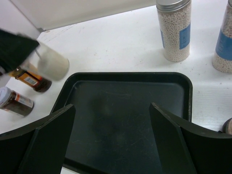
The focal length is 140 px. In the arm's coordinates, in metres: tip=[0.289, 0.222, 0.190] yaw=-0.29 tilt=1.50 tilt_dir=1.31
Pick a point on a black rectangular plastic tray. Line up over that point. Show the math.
Black rectangular plastic tray: at (127, 74)
Where the gripper would land: (147, 144)
Offset right in the picture ≈ -0.025 m
Offset up in the picture ≈ 0.164 m
Picture right, in the arm's axes = (cos(yaw), sin(yaw)) = (cos(-0.29), sin(-0.29)) = (0.958, -0.286)
Picture up, in the arm's axes = (-sin(yaw), cos(yaw)) = (0.286, 0.958)
Move = offset right × picture right + offset up × picture up = -0.025 × (0.958, -0.286) + 0.164 × (0.286, 0.958) = (0.023, 0.164) m
Target = tip + move = (0.289, 0.222) + (0.023, 0.164) = (0.312, 0.386) m
Distance to move = √(0.023² + 0.164²) = 0.166 m
Lined up before the move (within 0.02 m)? 0.166 ≥ 0.02, so no
